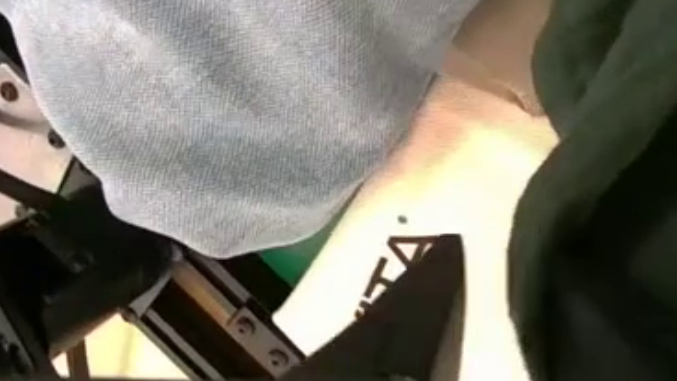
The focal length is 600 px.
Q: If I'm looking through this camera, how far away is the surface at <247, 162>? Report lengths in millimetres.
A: That's 143 millimetres.
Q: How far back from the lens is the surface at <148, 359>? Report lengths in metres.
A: 0.354 metres.
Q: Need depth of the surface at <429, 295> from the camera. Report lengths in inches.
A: That's 3.1 inches.
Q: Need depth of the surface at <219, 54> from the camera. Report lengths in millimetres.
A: About 131 millimetres.
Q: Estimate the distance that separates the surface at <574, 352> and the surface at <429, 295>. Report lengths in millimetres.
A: Looks like 20 millimetres.
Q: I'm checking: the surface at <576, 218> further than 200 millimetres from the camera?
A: no
